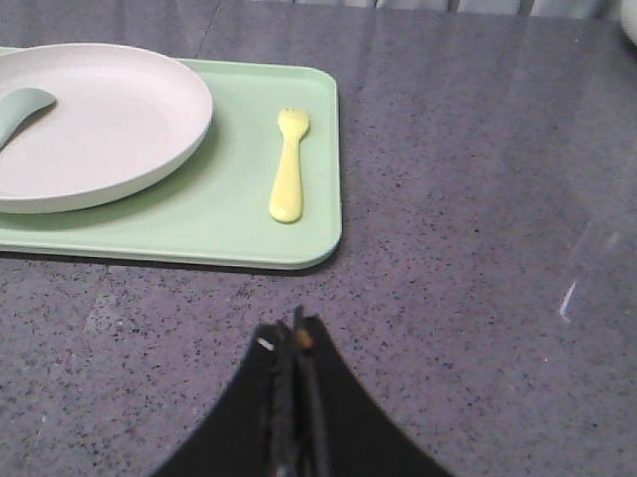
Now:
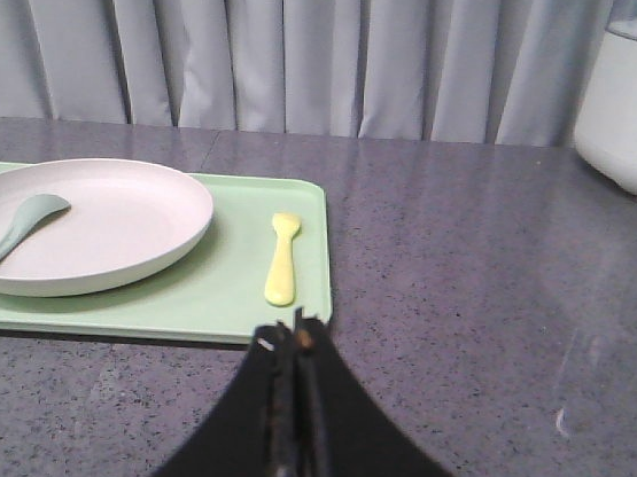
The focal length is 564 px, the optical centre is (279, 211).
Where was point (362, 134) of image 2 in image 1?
[380, 4]
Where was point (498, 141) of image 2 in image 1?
[534, 12]
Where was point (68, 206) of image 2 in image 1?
[54, 102]
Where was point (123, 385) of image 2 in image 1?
[120, 313]
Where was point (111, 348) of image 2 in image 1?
[107, 270]
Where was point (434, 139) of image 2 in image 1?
[461, 10]
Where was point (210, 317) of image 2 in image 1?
[211, 234]
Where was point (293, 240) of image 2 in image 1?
[300, 143]
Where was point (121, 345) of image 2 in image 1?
[117, 267]
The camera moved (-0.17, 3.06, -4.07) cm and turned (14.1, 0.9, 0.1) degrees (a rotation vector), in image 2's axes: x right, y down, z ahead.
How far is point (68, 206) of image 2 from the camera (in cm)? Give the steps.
Match in image 1: (54, 102)
Lens distortion: small
Without the rotation = (54, 102) rotated by (-14.1, -0.9, -0.1) degrees = (47, 242)
Shift in y = 242 - 206 = 36 px
Pixels from centre = 242 - 211 = 31 px
Depth = (focal length × move down - pixels from centre × move ahead) / shift = (564 × 3.06 - 31 × (-4.07)) / 36 = (1725.84 - (-126.17)) / 36 = 1852.01 / 36 = 51.4 cm
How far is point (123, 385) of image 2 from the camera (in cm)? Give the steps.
Match in image 1: (120, 313)
Lens distortion: small
Without the rotation = (120, 313) rotated by (-14.1, -0.9, -0.1) degrees = (97, 467)
Shift in y = 467 - 385 = 82 px
Pixels from centre = 467 - 211 = 256 px
Depth = (focal length × move down - pixels from centre × move ahead) / shift = (564 × 3.06 - 256 × (-4.07)) / 82 = (1725.84 - (-1041.92)) / 82 = 2767.76 / 82 = 33.8 cm
